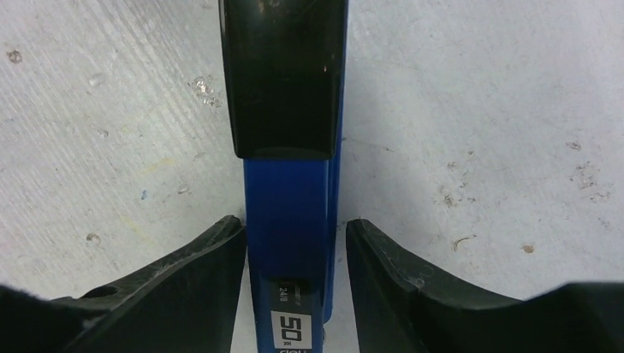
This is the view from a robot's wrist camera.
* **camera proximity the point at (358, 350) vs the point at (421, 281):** the point at (421, 281)
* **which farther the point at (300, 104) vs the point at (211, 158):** the point at (211, 158)
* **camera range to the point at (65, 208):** 15.3cm
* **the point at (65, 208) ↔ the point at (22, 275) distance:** 4.0cm
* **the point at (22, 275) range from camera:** 15.9cm
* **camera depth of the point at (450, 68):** 14.2cm
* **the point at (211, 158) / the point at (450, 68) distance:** 9.9cm
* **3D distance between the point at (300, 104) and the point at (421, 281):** 4.9cm
